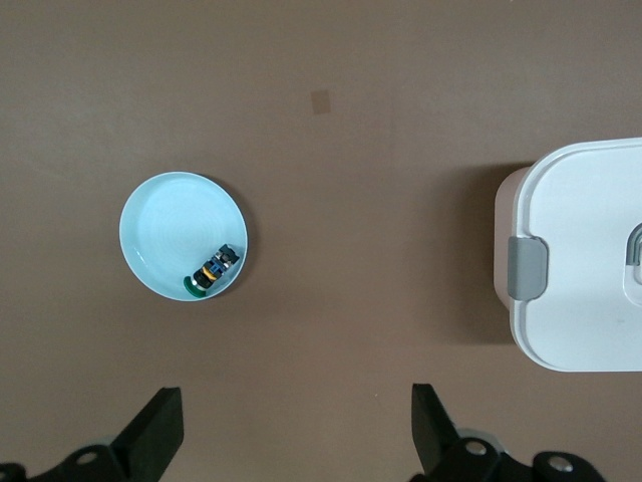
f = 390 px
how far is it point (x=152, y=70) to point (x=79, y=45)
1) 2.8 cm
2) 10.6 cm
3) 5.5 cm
2) 10.6 cm

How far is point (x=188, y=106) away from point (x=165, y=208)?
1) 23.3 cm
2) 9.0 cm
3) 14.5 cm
3) 14.5 cm

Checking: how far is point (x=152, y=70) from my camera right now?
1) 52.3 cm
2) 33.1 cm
1) 52.3 cm

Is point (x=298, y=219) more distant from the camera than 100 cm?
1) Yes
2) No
2) No

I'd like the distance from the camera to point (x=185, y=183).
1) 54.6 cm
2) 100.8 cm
1) 54.6 cm

